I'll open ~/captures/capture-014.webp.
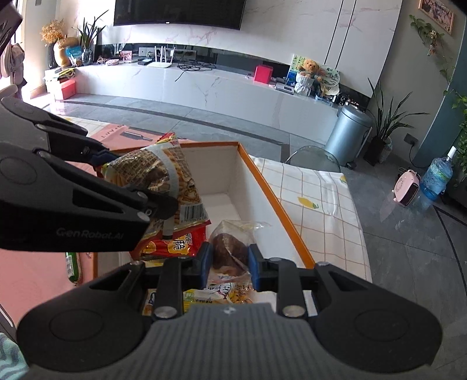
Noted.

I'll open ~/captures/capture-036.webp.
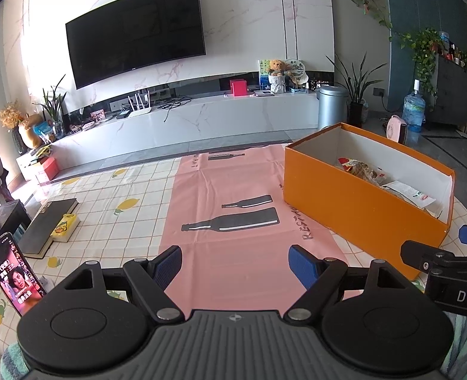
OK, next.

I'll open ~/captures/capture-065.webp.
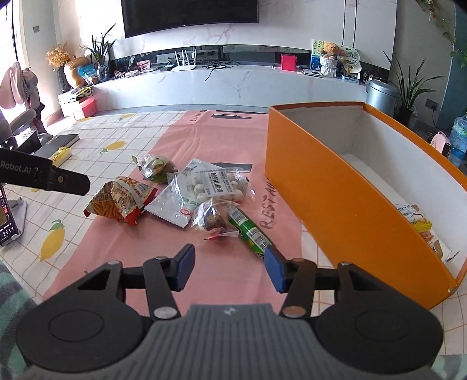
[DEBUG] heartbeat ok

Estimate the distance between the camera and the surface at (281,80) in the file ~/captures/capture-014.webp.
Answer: 1.6 metres from the camera.
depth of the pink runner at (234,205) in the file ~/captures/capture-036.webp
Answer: 0.4 metres, roughly.
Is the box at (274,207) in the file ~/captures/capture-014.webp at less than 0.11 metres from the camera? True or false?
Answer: False.
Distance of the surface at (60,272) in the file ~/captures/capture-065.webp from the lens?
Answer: I'd estimate 0.2 metres.
